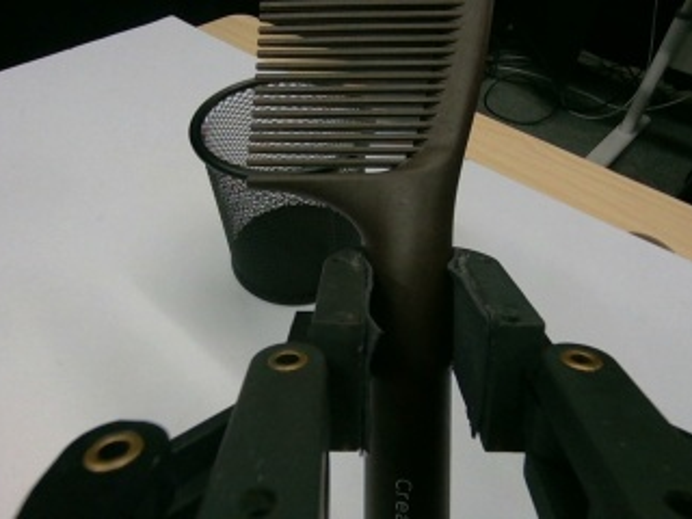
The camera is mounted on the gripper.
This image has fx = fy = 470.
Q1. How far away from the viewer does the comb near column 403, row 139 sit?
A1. About 8.3 cm

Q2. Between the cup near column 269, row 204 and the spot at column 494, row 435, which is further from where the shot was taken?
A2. The cup near column 269, row 204

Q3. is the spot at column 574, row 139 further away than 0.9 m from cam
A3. Yep

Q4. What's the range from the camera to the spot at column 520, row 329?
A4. About 6.6 cm

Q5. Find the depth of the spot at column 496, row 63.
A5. About 179.6 cm

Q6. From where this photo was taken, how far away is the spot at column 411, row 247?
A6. About 8.1 cm

